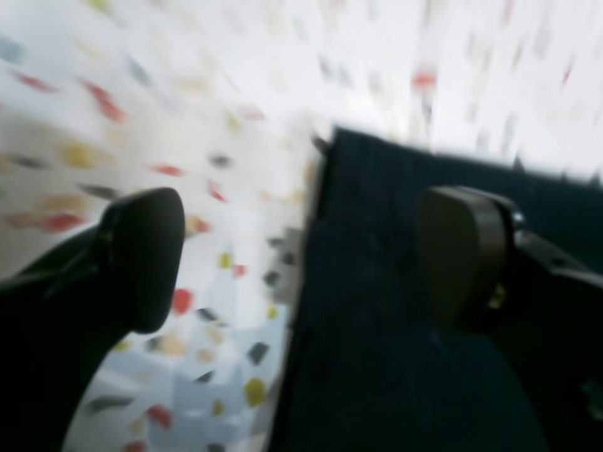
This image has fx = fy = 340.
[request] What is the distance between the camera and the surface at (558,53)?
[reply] Looks like 19.9 cm.
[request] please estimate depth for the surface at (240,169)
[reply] That's 18.1 cm.
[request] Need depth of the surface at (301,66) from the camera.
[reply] 18.3 cm or so.
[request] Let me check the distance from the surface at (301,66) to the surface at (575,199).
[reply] Just about 17.9 cm.
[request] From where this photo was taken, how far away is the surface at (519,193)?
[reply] Close to 19.6 cm.
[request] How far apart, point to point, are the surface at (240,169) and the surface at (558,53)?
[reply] That's roughly 20.0 cm.
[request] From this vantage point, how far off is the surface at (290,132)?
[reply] 18.3 cm from the camera.
